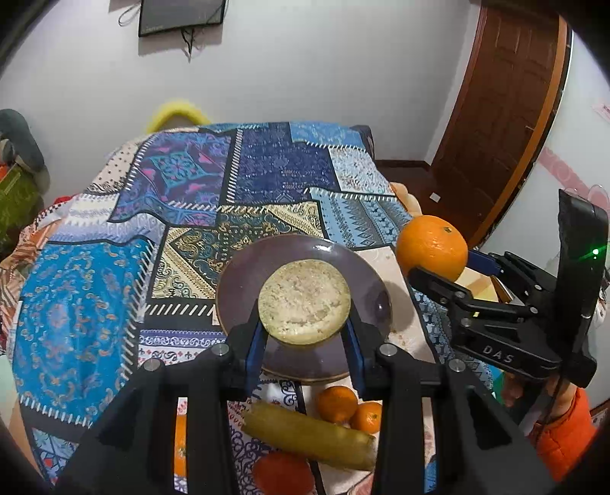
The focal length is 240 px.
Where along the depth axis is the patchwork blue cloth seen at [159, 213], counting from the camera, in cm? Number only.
29.4
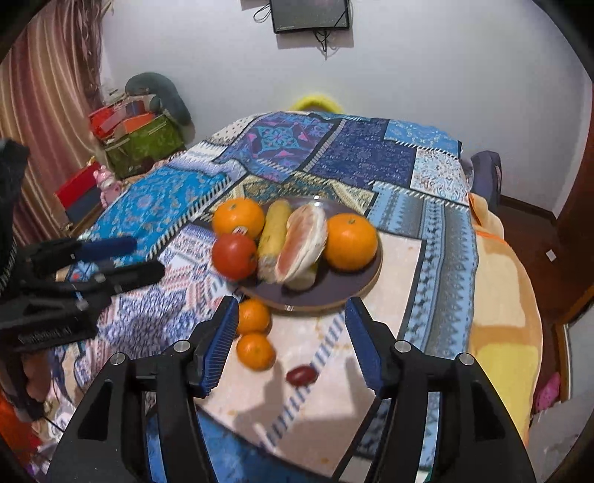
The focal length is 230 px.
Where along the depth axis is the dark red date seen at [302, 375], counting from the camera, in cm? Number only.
17.8
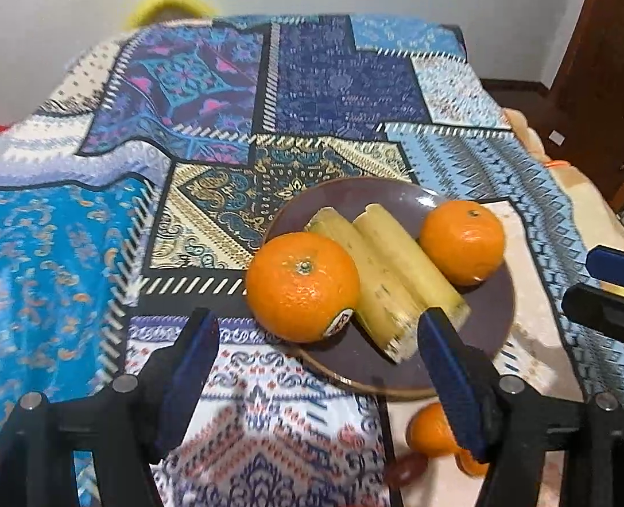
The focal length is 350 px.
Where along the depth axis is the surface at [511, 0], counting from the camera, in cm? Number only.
118.9
